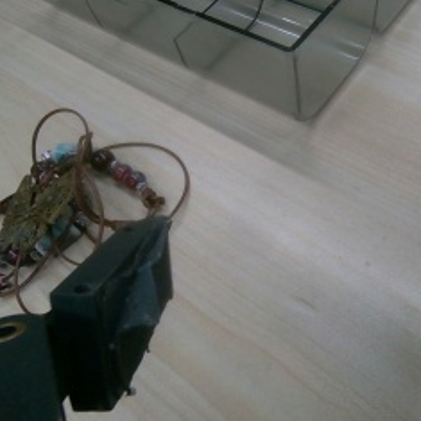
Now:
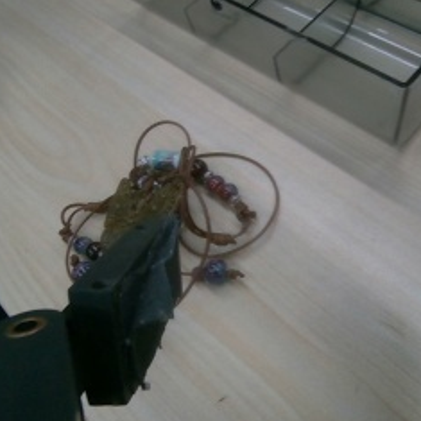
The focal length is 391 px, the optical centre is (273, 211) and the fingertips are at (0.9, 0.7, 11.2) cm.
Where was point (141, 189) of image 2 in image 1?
[40, 183]
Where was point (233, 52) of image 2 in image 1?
[144, 44]
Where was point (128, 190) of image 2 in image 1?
[27, 186]
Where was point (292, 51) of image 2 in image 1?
[194, 33]
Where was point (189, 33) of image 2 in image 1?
[99, 28]
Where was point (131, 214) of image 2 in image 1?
[29, 208]
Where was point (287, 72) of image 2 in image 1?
[193, 56]
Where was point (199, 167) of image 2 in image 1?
[105, 157]
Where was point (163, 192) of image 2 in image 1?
[60, 182]
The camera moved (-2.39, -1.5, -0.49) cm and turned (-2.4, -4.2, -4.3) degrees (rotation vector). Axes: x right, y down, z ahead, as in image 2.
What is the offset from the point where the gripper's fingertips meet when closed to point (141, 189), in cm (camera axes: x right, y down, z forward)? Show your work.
Match in image 1: (40, 183)
Lens distortion: small
Corrected for the turn = (40, 183) rotated by (2.4, 4.2, 4.3) degrees = (79, 152)
Parallax in x = 79 - 141 = -62 px
Pixels from centre = 79 - 273 = -194 px
Depth = (focal length * move right - pixels from centre * move ahead) / parallax = (391 * (-2.39) - (-194) * (-0.49)) / (-62) = (-934.49 - 95.06) / (-62) = -1029.55 / (-62) = 16.6 cm
Right of the camera = (x - centre x) * depth / focal length = (141 - 273) * 16.6 / 391 = -5.6 cm
Down from the camera = (y - centre y) * depth / focal length = (189 - 211) * 16.6 / 391 = -0.9 cm
From the fingertips = (right, down, depth) - fingertips = (-5.6, -0.9, 16.6) - (0.9, 0.7, 11.2) = (-6.5, -1.6, 5.4) cm
Between the fingers? no
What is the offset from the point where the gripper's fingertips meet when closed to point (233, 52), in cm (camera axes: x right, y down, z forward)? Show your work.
Match in image 1: (144, 44)
Lens distortion: small
Corrected for the turn = (144, 44) rotated by (2.4, 4.2, 4.3) degrees = (186, 20)
Parallax in x = 186 - 233 = -47 px
Pixels from centre = 186 - 273 = -87 px
Depth = (focal length * move right - pixels from centre * move ahead) / parallax = (391 * (-2.39) - (-87) * (-0.49)) / (-47) = (-934.49 - 42.63) / (-47) = -977.12 / (-47) = 20.8 cm
Right of the camera = (x - centre x) * depth / focal length = (233 - 273) * 20.8 / 391 = -2.1 cm
Down from the camera = (y - centre y) * depth / focal length = (52 - 211) * 20.8 / 391 = -8.5 cm
From the fingertips = (right, down, depth) - fingertips = (-2.1, -8.5, 20.8) - (0.9, 0.7, 11.2) = (-3.0, -9.2, 9.6) cm
Between the fingers? no
